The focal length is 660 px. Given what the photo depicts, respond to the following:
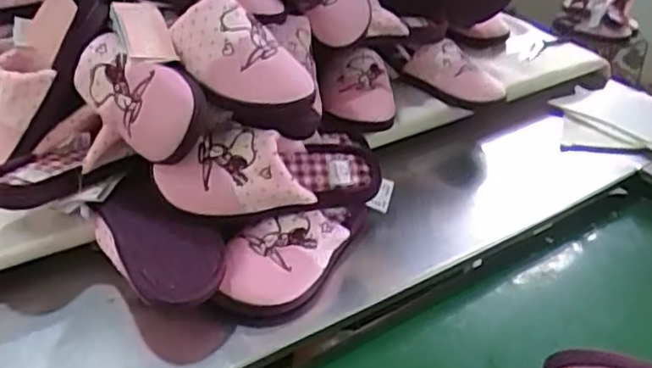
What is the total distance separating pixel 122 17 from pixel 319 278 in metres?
0.373

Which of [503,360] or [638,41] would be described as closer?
[503,360]

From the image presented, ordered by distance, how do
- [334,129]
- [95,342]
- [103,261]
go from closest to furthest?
1. [95,342]
2. [103,261]
3. [334,129]

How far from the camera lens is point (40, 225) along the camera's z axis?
28.44 inches

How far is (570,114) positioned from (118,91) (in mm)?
629

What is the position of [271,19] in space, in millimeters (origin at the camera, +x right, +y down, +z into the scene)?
(-59, -179, 713)

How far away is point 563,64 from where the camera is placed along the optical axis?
3.159 feet

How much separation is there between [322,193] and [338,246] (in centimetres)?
6.6

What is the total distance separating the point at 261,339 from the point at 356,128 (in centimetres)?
30.4

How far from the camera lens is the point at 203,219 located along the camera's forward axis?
0.696 meters

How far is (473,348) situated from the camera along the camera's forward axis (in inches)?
26.92

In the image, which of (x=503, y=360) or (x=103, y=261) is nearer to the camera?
(x=503, y=360)

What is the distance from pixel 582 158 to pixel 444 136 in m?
0.187

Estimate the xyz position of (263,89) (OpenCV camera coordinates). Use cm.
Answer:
(-6.1, -9.3, 64.6)

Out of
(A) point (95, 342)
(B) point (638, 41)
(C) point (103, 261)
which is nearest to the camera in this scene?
(A) point (95, 342)

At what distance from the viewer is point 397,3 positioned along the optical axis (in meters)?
0.857

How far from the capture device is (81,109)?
2.414ft

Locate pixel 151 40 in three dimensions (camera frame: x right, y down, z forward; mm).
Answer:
(-200, -165, 757)

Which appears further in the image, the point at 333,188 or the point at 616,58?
the point at 616,58

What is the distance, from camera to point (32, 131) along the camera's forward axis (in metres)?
0.786

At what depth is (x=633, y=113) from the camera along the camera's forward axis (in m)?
0.963

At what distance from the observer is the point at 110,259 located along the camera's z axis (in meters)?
0.730

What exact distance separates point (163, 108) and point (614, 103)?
67.4cm
